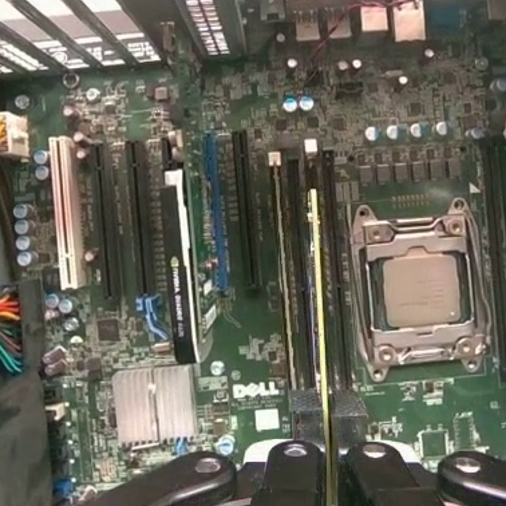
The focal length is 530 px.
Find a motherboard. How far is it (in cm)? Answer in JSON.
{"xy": [280, 225], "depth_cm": 30.3}
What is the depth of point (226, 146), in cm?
30.9
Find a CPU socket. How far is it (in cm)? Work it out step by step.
Location: (416, 265)
Opposite edges: (414, 218), (425, 361)
Apparent size = √((425 − 414)² + (361 − 218)²) = 143 px
True size ≈ 8.2 cm
Depth = focal length × true size ÷ apparent size = 530 × 8.2 ÷ 143 = 30.4 cm
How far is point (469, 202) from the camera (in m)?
0.311
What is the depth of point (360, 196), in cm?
31.0
